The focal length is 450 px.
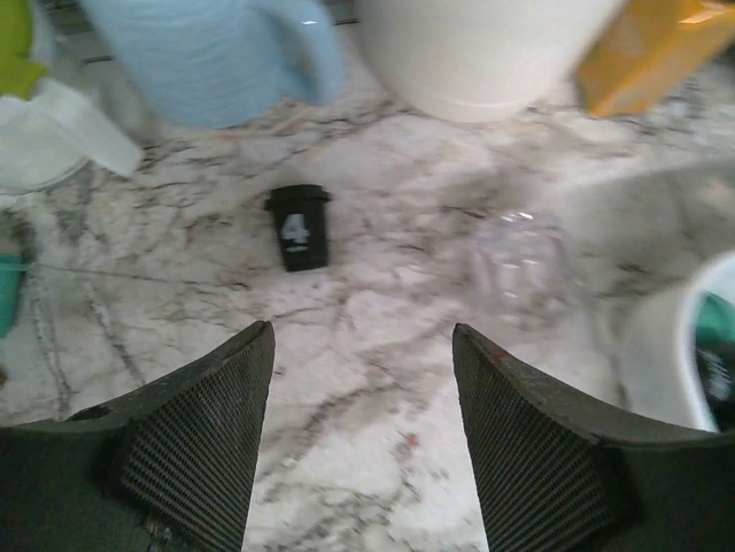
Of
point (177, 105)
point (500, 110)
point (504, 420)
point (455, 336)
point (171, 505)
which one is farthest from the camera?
point (500, 110)

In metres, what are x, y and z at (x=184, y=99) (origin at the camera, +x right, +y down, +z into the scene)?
(-0.093, -0.090, 0.226)

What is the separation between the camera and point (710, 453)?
0.043 m

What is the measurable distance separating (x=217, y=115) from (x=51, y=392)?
0.551 ft

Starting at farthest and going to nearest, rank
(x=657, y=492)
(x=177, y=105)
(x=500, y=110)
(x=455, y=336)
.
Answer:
(x=500, y=110), (x=177, y=105), (x=455, y=336), (x=657, y=492)

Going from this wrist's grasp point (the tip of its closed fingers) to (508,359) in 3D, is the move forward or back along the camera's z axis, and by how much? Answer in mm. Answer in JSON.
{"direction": "back", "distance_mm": 40}

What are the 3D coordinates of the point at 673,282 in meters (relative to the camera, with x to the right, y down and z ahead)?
(0.182, 0.003, 0.264)

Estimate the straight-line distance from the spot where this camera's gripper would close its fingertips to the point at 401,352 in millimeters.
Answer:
101

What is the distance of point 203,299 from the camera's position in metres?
0.244

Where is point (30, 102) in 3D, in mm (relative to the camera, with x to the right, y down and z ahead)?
(-141, -73, 186)

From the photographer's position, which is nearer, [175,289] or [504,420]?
[504,420]

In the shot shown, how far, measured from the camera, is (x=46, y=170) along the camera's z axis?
0.775 feet

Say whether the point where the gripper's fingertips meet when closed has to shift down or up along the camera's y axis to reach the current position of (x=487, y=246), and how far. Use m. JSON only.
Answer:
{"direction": "up", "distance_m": 0.034}

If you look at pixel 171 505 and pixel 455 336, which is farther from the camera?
pixel 455 336

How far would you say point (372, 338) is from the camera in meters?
0.246

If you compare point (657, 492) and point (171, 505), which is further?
point (171, 505)

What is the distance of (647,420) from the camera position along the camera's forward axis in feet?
0.242

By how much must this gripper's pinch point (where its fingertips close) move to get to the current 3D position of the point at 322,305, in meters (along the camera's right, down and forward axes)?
(-0.018, -0.003, 0.098)

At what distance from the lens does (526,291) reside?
0.233 m

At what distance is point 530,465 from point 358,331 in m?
0.168

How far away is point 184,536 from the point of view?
0.079 metres

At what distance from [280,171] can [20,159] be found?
13.1cm

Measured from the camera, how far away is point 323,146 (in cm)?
26.6

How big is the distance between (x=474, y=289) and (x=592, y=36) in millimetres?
144

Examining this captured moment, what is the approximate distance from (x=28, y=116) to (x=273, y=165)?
116mm

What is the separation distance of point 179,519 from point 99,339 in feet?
0.640

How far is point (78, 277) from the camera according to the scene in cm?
24.1
